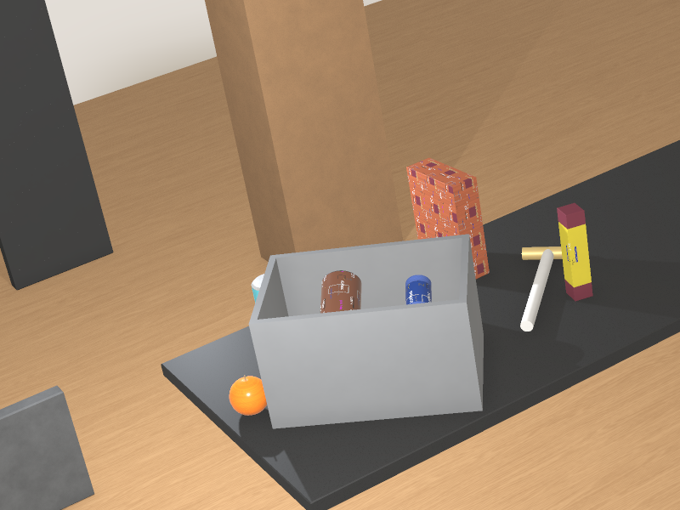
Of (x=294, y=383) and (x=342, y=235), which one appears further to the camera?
(x=342, y=235)

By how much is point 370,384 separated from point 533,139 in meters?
3.209

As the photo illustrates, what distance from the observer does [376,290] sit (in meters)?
2.617

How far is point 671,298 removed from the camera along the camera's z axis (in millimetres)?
2656

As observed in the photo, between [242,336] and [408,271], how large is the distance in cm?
41.9

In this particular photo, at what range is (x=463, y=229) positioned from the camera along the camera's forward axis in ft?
9.193

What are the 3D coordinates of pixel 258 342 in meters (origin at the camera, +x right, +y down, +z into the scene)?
(-0.142, 0.152, 2.405)

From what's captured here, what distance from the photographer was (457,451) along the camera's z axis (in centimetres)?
367.5

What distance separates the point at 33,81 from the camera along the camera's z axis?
4.825 meters

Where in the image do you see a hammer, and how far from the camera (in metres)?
(539, 280), 2.756 metres

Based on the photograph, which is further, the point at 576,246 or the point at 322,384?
the point at 576,246

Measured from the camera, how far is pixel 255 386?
2.510 metres

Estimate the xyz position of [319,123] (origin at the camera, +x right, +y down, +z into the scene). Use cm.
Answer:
(-6.8, -43.1, 452.2)

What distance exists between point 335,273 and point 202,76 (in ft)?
14.918

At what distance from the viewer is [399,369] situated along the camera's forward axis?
2402mm

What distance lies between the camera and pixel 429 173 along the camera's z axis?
2.832m

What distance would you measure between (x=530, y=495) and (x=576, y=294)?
0.916 meters

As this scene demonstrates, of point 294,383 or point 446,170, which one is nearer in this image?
point 294,383
